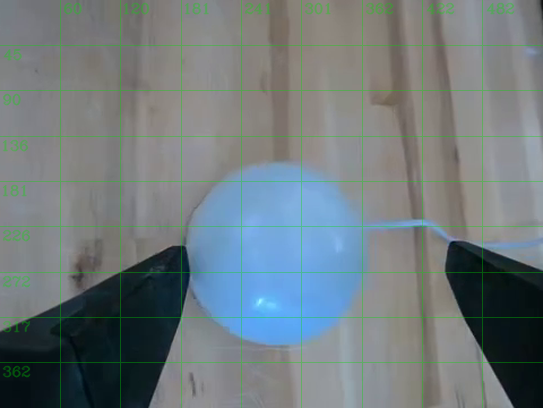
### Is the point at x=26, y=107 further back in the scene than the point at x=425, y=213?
nope

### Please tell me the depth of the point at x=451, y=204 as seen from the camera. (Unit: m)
0.315 m

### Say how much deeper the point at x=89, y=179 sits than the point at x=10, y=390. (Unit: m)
0.183 m

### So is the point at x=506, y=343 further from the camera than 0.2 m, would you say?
nope

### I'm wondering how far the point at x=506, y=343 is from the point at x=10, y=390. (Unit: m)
0.094 m

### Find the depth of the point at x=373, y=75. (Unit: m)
0.310 m

